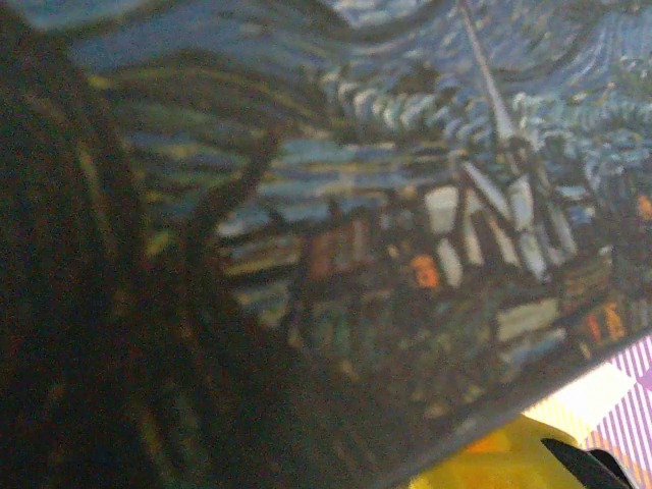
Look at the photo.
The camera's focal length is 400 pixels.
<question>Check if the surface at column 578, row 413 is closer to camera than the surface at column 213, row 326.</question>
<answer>No</answer>
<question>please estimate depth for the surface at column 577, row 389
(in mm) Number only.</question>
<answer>568</answer>
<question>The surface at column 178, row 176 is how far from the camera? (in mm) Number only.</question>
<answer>57</answer>
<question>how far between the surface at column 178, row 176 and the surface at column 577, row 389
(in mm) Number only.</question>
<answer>678</answer>
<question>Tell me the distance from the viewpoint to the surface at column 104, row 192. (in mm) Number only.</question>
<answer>54</answer>
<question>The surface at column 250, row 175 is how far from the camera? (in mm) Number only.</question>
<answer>59</answer>
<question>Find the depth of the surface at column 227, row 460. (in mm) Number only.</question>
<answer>51</answer>
